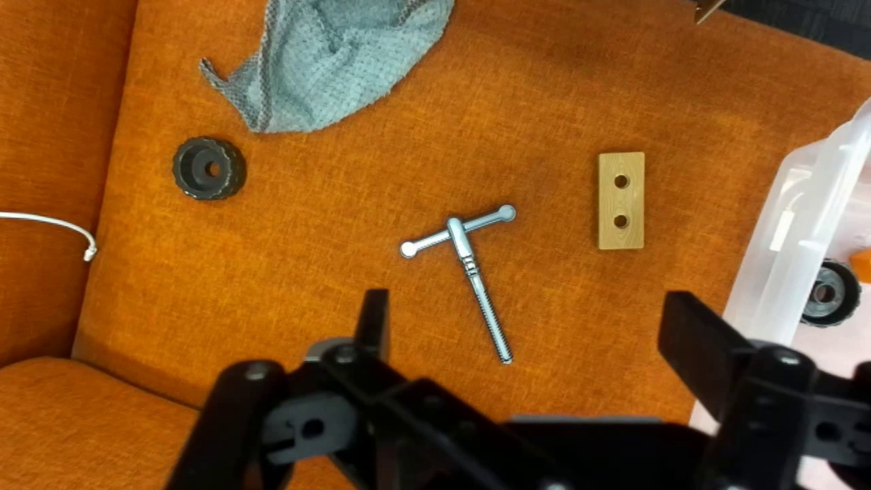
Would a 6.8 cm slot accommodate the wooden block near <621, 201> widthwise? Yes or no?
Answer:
yes
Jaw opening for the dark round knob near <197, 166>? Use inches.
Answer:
2.6
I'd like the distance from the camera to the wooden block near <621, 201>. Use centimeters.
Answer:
45.4
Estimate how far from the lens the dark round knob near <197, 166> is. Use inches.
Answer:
19.7
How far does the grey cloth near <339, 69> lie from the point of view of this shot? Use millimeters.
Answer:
456
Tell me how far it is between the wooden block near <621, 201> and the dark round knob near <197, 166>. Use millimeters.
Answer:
411
